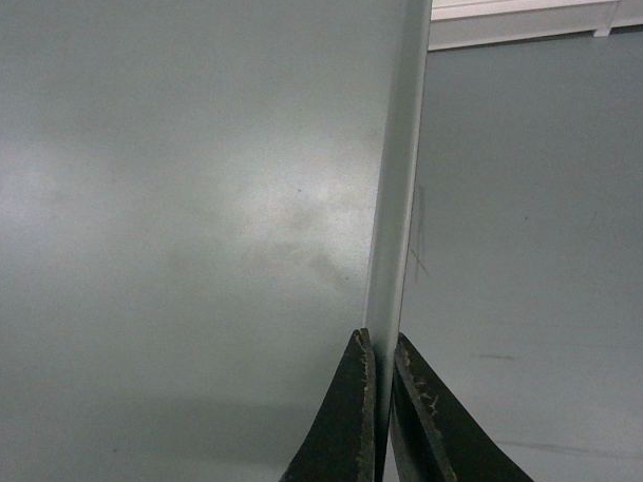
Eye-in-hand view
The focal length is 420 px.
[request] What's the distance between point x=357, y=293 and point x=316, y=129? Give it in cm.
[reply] approximately 5.0 centimeters
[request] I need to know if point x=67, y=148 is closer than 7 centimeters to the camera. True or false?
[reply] false
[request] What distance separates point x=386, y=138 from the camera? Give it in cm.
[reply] approximately 11.8 centimeters
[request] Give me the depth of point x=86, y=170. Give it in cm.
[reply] approximately 13.4 centimeters
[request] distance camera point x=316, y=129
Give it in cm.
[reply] approximately 12.5 centimeters
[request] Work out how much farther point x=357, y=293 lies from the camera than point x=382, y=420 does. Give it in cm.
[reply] approximately 2.3 centimeters
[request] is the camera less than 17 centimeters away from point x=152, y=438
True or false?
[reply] true
